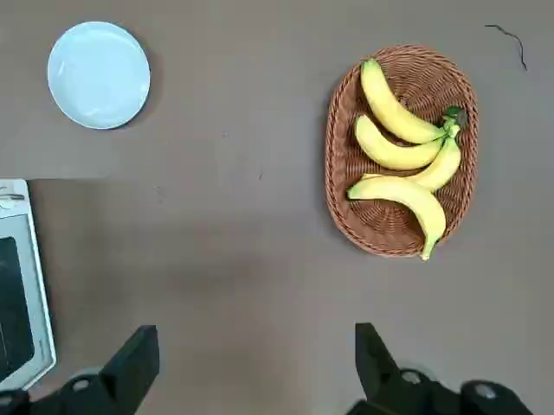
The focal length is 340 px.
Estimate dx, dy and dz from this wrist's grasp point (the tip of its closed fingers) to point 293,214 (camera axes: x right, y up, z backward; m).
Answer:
(0.036, 0.044, -0.476)

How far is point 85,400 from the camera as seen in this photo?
0.088 meters

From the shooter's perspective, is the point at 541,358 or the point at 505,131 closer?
the point at 505,131

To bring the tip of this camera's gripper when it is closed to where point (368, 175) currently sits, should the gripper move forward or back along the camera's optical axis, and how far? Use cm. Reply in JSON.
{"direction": "forward", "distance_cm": 42.8}

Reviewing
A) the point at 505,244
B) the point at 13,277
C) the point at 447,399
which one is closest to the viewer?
the point at 447,399

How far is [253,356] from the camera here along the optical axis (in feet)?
2.187

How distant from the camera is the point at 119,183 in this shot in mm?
633

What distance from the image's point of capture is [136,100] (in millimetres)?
609

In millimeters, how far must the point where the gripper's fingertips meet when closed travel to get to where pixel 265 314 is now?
523

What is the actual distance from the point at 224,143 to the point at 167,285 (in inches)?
11.75

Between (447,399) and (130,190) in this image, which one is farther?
(130,190)

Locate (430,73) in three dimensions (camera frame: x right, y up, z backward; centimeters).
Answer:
(26.6, 23.8, -58.1)

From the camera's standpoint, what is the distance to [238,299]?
65.4 cm

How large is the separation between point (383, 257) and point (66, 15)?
0.733 metres

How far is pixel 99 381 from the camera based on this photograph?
97 millimetres

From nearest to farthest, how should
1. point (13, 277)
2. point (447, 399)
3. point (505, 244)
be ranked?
point (447, 399), point (13, 277), point (505, 244)

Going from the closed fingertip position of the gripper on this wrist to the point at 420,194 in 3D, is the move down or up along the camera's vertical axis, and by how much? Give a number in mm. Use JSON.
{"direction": "up", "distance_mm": 79}

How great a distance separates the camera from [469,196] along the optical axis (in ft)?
1.918

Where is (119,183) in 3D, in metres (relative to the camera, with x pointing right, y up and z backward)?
(-0.300, 0.048, -0.633)

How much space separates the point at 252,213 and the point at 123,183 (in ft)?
0.825

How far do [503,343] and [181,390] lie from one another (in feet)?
2.128

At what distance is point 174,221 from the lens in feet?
2.097

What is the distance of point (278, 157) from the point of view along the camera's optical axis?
620 millimetres

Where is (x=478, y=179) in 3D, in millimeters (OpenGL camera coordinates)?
(371, 55, -618)

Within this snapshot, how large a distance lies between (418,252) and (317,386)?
33.9cm

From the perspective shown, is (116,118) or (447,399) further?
(116,118)

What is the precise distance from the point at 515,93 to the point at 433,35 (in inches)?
7.18
